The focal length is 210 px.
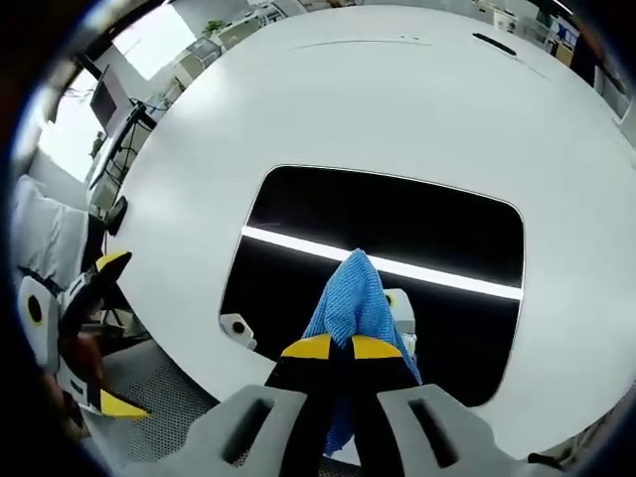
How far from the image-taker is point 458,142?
0.152 m

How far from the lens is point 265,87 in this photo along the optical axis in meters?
0.253

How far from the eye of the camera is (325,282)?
14.2 centimetres

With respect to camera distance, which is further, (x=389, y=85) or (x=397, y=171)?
(x=389, y=85)

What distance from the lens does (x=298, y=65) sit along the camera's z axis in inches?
10.17

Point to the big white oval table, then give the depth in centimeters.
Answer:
[417, 109], 17.3 centimeters

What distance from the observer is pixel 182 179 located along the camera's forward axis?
234 mm

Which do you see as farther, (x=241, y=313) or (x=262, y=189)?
(x=262, y=189)

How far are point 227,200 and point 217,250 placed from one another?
0.053m

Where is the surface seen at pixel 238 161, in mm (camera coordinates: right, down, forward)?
(-102, -89, 208)

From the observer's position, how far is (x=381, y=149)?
16.6 cm

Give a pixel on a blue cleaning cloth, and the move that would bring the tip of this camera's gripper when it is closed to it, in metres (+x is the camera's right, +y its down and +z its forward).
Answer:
(350, 303), offset (-0.001, -0.024, -0.026)

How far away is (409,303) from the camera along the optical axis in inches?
4.90

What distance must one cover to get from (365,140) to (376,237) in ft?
0.307

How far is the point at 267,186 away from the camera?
180 millimetres

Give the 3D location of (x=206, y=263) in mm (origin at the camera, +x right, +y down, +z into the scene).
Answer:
(-120, 23, 178)

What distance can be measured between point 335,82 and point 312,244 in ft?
0.716

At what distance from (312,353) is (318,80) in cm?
30.4

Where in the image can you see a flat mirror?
(398, 224)

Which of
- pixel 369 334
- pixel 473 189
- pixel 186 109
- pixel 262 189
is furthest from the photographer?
pixel 186 109
